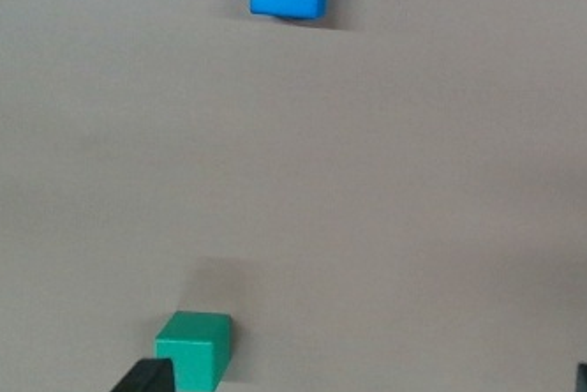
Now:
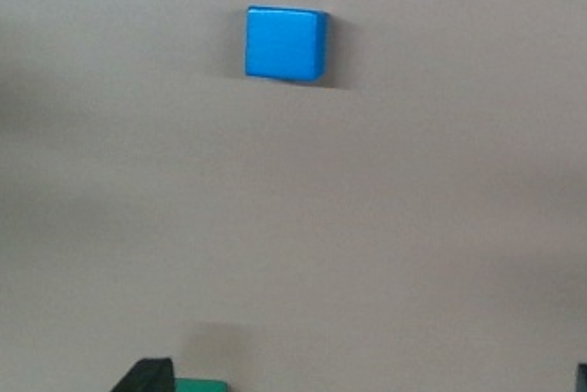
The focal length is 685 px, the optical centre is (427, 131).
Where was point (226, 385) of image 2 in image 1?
[229, 318]
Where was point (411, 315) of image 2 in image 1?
[408, 250]
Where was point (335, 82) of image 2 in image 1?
[337, 22]
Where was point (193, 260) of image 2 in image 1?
[197, 196]
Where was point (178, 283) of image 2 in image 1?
[184, 219]
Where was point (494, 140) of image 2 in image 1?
[489, 81]
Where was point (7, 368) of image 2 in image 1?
[19, 301]
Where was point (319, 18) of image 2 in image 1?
out of view
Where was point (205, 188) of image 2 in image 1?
[210, 126]
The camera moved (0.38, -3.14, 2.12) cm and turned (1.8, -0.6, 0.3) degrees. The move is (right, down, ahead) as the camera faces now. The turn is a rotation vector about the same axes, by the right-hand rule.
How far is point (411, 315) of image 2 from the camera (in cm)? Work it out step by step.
Same point in image 1: (408, 250)
Lens distortion: small
Corrected for the turn = (408, 250) rotated by (-1.8, 0.6, -0.3) degrees = (416, 272)
Parallax in y = 272 - 315 = -43 px
Pixels from centre = 272 - 131 = 141 px
Depth = (focal length × move down - pixels from centre × move ahead) / parallax = (685 × (-3.14) - 141 × 2.12) / (-43) = (-2150.9 - 298.92) / (-43) = -2449.82 / (-43) = 57.0 cm
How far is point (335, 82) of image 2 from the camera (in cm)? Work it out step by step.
Same point in image 1: (337, 22)
Lens distortion: small
Corrected for the turn = (337, 22) rotated by (-1.8, 0.6, -0.3) degrees = (344, 45)
Parallax in y = 45 - 82 = -37 px
Pixels from centre = 45 - 131 = -86 px
Depth = (focal length × move down - pixels from centre × move ahead) / parallax = (685 × (-3.14) - (-86) × 2.12) / (-37) = (-2150.9 - (-182.32)) / (-37) = -1968.58 / (-37) = 53.2 cm
